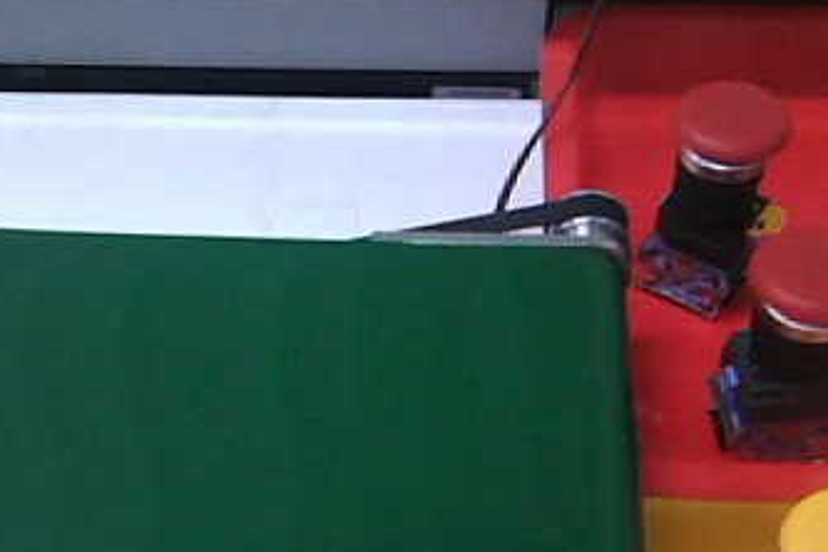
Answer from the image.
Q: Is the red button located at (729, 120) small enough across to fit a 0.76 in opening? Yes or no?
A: no
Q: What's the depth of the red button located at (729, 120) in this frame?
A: Estimated at 15.6 in.
